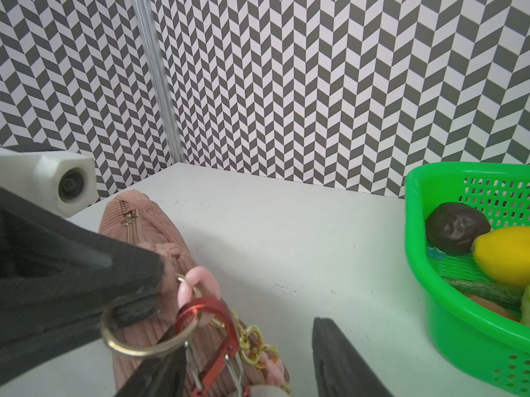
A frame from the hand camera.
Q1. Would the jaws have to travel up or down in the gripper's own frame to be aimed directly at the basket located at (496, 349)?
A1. down

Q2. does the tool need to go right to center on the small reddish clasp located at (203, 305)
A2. Nope

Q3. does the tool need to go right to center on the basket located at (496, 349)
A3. Yep

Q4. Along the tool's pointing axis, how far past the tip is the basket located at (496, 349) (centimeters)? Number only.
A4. 3.7

